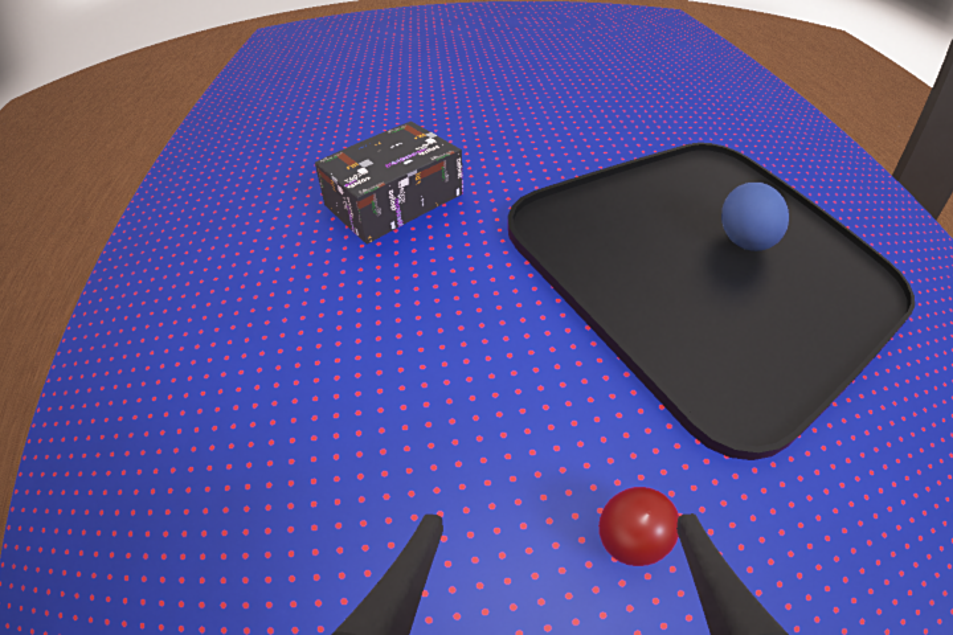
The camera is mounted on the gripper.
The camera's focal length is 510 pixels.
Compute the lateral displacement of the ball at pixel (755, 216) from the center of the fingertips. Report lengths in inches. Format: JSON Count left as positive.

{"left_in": -5.9}

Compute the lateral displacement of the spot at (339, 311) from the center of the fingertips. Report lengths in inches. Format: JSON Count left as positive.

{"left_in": 6.0}

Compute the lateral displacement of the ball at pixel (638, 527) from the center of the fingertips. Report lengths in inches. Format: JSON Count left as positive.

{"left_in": -1.4}

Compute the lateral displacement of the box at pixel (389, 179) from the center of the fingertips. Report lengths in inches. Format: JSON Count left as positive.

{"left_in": 5.0}

